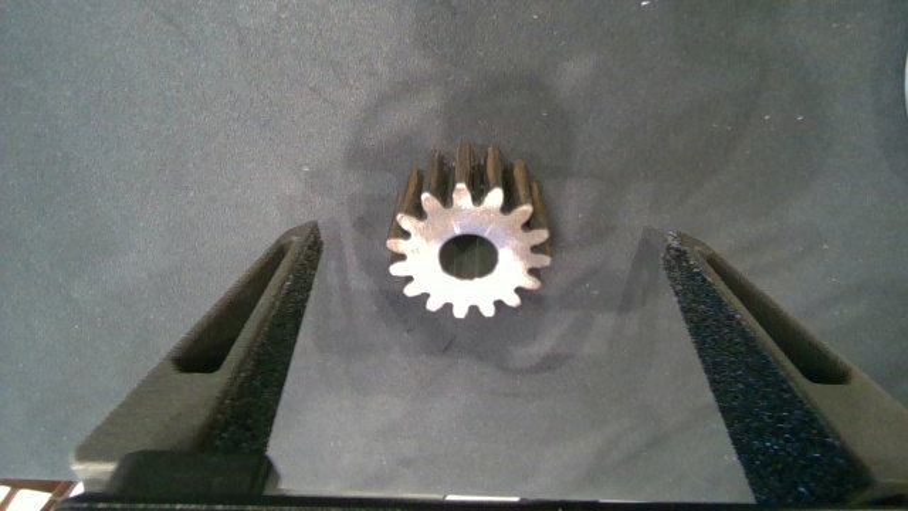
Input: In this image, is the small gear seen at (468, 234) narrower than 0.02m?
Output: No
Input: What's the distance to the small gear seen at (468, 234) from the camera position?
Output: About 4.8in
